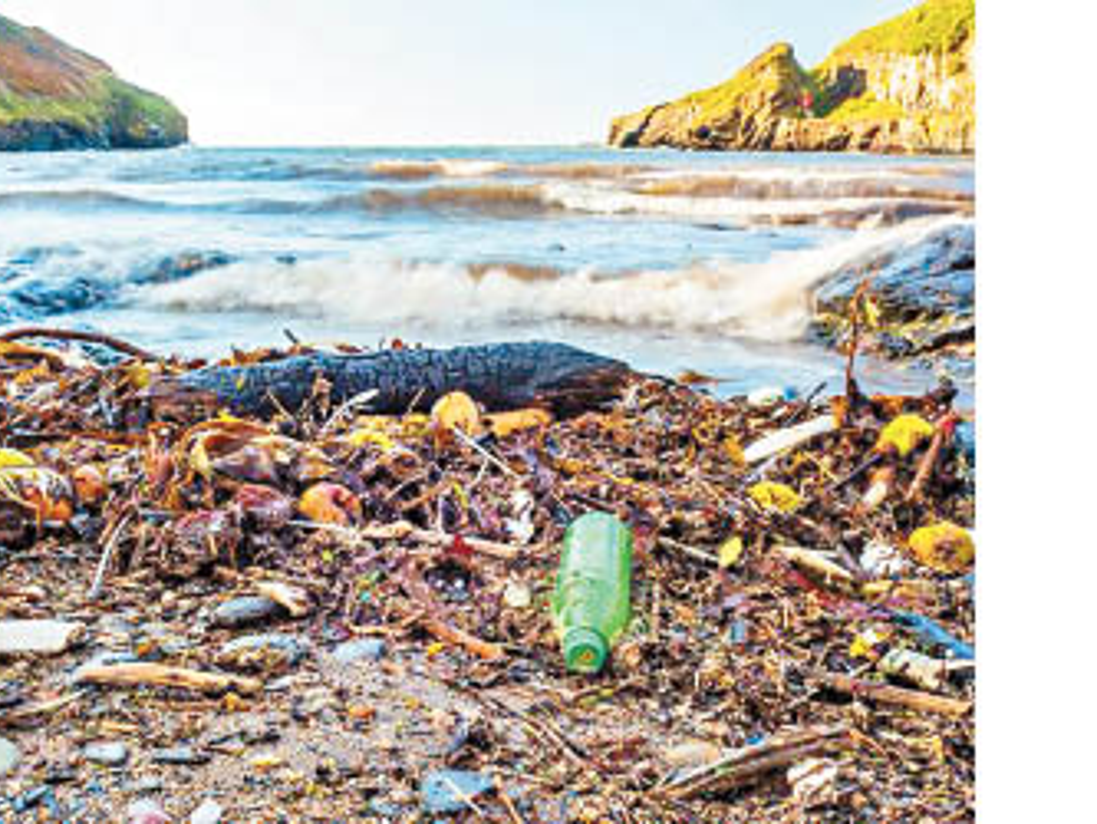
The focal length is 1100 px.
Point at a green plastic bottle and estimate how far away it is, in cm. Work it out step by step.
Pixel: (594, 588)
Edge pixels: (581, 670), (604, 512)
Span in the image = √((604 - 581)² + (670 - 512)²) = 160 px
Actual span ≈ 19.8 cm
Depth = focal length × actual span / span in the image = 1100 × 19.8 / 160 = 136.1 cm
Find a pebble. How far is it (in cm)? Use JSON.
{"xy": [8, 637], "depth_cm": 130.4}
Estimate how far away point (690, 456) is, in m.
1.637
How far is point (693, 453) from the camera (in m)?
1.641
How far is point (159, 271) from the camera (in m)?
1.752
